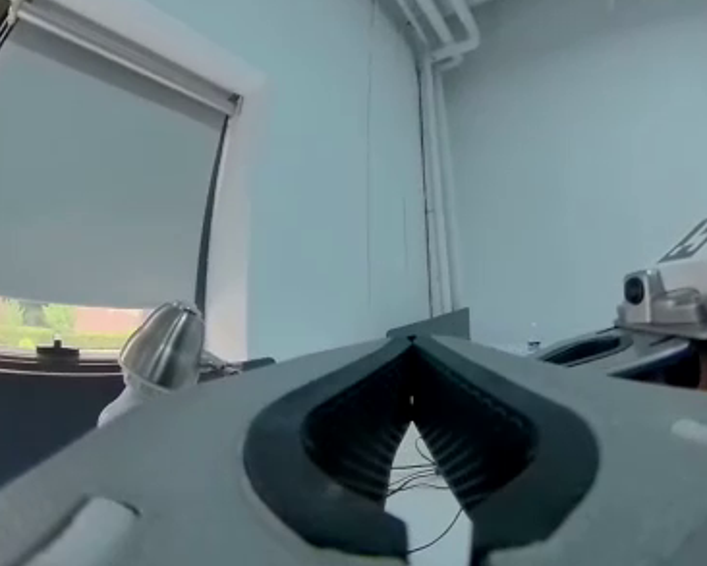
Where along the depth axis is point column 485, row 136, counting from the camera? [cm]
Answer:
~158.9 centimetres.
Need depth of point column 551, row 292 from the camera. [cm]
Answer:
~142.1 centimetres.
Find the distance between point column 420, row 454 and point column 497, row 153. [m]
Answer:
~1.667 metres.
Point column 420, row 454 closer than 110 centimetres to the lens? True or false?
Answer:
True.
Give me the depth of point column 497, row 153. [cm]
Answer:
~155.2 centimetres.
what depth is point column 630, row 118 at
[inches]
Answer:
~40.7 inches.
